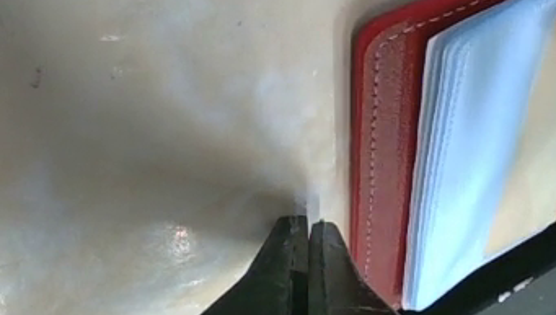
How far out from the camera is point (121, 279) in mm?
131

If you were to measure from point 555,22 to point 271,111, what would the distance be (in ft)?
0.193

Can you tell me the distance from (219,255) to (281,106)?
36 mm

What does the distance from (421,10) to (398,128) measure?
0.024 metres

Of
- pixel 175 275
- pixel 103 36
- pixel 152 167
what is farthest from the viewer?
pixel 175 275

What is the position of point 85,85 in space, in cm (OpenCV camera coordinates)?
(-2.7, -1.0, 10.0)

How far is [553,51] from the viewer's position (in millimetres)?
141

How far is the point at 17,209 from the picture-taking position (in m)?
0.108

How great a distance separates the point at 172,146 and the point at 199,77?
0.013m

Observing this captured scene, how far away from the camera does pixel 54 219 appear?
11.3 centimetres

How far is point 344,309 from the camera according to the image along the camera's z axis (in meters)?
0.094

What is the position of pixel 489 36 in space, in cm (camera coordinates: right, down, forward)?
(3.9, -2.2, 12.6)

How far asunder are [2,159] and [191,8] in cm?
3.4

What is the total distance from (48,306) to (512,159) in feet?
0.342

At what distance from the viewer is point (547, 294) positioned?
276 mm

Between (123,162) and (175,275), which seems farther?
(175,275)

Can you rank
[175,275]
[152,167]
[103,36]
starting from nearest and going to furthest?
[103,36], [152,167], [175,275]

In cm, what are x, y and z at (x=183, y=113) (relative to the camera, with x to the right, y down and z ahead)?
(-1.5, -0.7, 11.3)

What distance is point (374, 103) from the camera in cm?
13.2

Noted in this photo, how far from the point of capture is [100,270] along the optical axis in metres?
0.126

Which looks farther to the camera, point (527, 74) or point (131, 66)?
point (527, 74)

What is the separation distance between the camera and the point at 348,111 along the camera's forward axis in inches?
5.33
